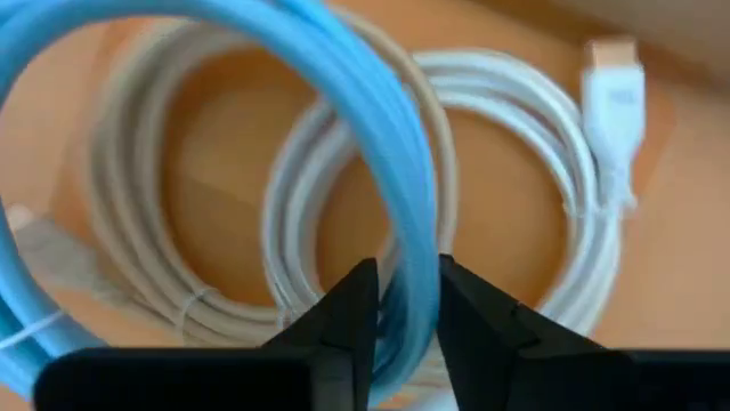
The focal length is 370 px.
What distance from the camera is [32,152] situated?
14.1 cm

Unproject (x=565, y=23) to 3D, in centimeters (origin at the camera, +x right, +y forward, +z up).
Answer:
(7.4, 13.6, 6.9)

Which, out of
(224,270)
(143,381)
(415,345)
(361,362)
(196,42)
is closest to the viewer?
(143,381)

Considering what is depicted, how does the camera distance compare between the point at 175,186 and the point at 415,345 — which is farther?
the point at 175,186

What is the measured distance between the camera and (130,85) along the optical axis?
0.124 metres

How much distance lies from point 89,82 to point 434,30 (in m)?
0.131

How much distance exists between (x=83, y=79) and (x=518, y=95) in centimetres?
15.9

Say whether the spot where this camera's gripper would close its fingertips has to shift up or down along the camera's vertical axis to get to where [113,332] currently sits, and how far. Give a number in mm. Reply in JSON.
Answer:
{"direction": "down", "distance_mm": 32}

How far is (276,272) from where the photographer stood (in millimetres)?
130

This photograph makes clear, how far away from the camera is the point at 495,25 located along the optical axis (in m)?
0.139

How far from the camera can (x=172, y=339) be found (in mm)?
143

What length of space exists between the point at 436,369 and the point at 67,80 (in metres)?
0.172

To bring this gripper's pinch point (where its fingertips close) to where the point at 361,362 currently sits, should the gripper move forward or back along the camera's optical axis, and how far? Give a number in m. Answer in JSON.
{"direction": "back", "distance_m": 0.044}

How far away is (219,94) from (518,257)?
12.7cm

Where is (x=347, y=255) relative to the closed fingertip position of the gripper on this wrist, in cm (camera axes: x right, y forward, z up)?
(-1.8, 3.1, 0.1)

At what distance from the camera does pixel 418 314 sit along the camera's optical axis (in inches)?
3.48

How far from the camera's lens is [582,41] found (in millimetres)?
137

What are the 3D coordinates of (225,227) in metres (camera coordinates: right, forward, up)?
(-0.055, 0.143, -0.007)

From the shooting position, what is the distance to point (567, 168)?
5.09 inches

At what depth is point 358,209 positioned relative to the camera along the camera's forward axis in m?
0.137

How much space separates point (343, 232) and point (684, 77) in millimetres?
140

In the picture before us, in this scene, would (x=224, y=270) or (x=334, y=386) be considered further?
(x=224, y=270)

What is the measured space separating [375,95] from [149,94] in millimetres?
93

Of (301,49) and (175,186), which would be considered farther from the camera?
(175,186)

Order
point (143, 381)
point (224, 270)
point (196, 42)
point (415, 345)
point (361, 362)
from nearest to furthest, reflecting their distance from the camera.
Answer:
1. point (143, 381)
2. point (361, 362)
3. point (415, 345)
4. point (196, 42)
5. point (224, 270)

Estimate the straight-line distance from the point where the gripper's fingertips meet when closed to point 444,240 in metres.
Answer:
0.025

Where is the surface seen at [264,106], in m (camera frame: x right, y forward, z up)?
(-0.038, 0.135, 0.037)
